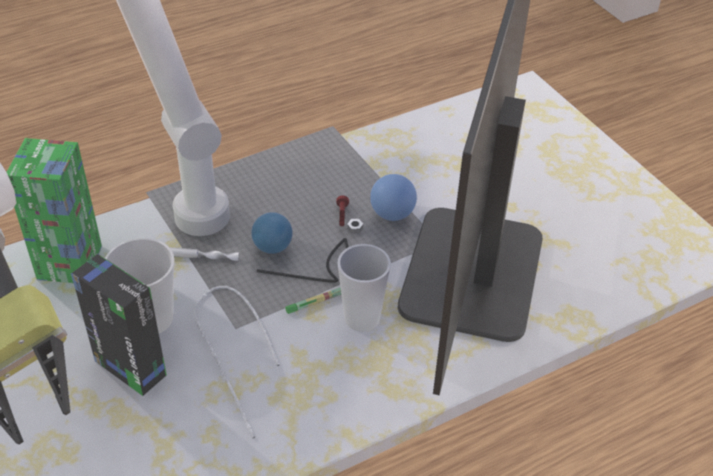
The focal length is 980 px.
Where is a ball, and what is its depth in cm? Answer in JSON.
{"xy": [272, 233], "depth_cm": 131.6}
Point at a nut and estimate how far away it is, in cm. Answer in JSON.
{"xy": [355, 223], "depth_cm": 139.5}
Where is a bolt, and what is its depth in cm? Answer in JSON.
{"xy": [342, 204], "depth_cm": 140.9}
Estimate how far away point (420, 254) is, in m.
1.35
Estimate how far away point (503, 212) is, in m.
1.21
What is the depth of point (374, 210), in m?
1.39
